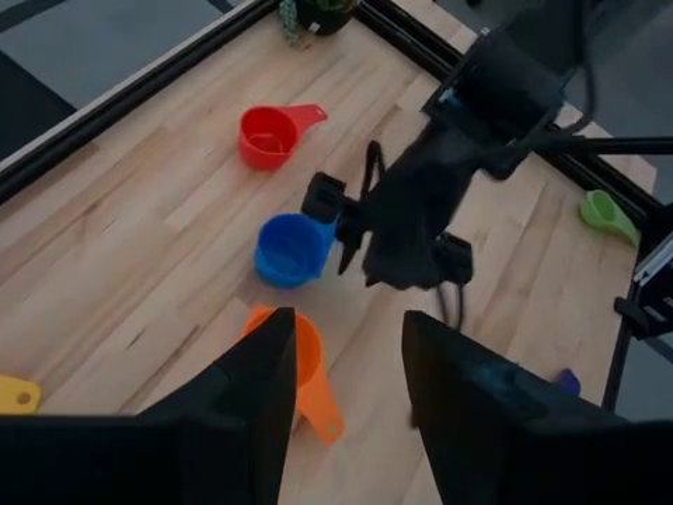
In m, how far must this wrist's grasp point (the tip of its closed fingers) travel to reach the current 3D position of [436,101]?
0.28

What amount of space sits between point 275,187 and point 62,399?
0.34 metres

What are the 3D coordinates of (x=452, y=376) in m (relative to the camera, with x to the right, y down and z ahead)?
(0.020, 0.021, 0.079)

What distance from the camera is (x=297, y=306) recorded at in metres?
0.53

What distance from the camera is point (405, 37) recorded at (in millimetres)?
800

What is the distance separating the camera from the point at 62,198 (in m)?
0.49

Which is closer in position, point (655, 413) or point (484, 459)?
point (484, 459)

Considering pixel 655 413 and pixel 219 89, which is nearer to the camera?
pixel 219 89

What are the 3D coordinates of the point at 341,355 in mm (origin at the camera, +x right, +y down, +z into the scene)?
(5, 119, 523)

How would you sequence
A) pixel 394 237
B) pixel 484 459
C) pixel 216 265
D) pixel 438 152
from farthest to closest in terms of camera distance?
pixel 216 265, pixel 394 237, pixel 438 152, pixel 484 459

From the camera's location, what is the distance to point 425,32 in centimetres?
82.3

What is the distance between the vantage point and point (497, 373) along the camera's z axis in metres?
0.07

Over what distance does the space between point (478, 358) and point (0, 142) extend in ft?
5.53

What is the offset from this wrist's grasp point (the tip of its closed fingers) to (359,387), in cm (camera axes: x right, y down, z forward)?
(2.1, 13.4, 40.6)

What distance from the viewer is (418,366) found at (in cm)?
9.5

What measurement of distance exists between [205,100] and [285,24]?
0.699ft

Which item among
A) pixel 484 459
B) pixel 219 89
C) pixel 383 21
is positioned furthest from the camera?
pixel 383 21

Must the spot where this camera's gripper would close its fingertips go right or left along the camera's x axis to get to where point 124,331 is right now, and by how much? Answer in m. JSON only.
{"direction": "left", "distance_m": 0.223}

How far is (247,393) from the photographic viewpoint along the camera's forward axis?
6.4 centimetres

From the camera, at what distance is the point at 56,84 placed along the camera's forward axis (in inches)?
62.05

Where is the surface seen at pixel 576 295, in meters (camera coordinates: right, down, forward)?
(0.360, 0.065, 0.693)

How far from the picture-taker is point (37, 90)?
1.47 metres

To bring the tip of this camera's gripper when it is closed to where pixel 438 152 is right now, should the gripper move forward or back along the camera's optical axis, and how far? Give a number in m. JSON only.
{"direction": "forward", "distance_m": 0.210}

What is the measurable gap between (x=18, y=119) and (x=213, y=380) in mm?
1720

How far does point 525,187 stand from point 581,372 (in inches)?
11.83

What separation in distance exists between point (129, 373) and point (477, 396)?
1.456 ft

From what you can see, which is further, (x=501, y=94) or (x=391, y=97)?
(x=391, y=97)
